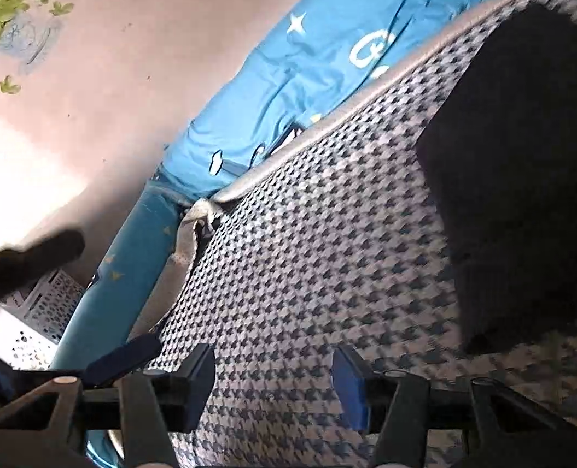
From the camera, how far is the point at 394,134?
0.47m

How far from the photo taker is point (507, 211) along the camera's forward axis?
0.847 ft

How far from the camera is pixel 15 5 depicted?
0.82 meters

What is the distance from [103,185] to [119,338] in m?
0.50

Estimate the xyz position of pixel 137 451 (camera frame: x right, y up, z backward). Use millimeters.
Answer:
(-25, -36, -58)

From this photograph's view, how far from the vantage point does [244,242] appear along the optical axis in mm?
678

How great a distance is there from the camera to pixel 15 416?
0.06m

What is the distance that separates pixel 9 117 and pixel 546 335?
1210mm

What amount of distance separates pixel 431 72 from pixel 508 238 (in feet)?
0.97

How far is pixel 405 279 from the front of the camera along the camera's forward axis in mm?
335

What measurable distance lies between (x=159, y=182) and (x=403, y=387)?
0.90m

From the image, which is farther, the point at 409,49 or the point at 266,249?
the point at 266,249

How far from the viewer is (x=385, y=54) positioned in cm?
52.5

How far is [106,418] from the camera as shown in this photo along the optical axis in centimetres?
7.6

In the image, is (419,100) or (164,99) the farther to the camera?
(164,99)

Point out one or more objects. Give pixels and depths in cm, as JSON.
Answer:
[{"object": "white perforated basket", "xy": [36, 317], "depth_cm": 76.3}, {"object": "folded black fabric garment", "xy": [559, 175], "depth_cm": 22.3}, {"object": "bright blue printed sheet", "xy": [324, 60], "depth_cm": 57.7}, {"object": "blue-and-cream houndstooth mattress", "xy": [324, 240], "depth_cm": 48.2}]

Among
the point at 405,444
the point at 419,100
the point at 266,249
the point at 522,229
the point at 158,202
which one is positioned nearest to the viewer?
the point at 405,444

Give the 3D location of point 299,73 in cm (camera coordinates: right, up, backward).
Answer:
(1.9, 25.3, -60.9)
